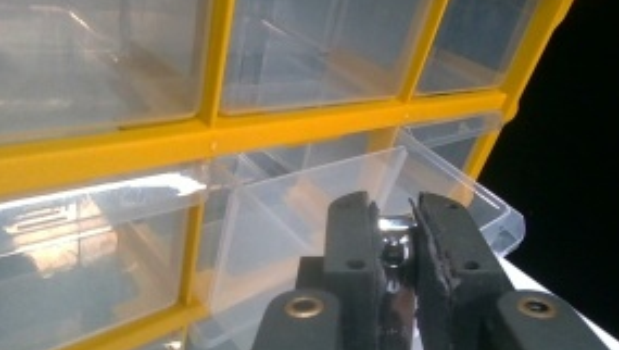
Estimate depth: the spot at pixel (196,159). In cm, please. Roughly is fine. 18 centimetres.
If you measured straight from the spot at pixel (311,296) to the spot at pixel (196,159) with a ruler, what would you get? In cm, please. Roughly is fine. About 12 centimetres, straight-line.
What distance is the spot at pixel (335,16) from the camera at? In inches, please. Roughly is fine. It's about 8 inches away.
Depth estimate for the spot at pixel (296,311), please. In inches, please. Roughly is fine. It's 3 inches away.
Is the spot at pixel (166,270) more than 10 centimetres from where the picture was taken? Yes.
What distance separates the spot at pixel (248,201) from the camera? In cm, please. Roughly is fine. Somewhere near 18 centimetres.
